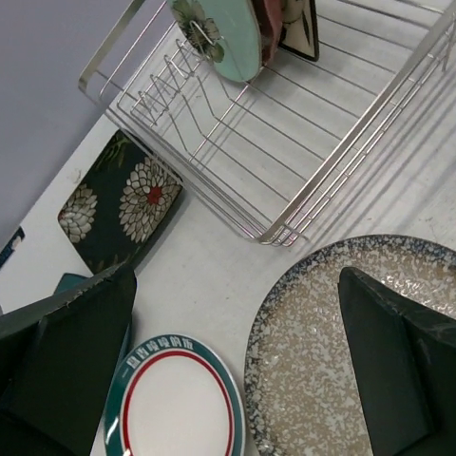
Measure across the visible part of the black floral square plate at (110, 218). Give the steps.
True size: about 18.7 cm
Edges: (83, 260), (154, 159)
Apparent size = sqrt((154 - 83)^2 + (260 - 159)^2) = 123 px
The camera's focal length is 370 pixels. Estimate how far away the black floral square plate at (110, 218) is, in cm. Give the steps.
Distance = focal length * true size / apparent size = 370 * 18.7 / 123 = 56.3 cm
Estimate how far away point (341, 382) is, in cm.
35.9
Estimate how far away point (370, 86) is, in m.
0.436
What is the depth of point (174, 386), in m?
0.447
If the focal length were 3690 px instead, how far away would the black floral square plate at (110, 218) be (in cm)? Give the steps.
Distance = focal length * true size / apparent size = 3690 * 18.7 / 123 = 561.0 cm
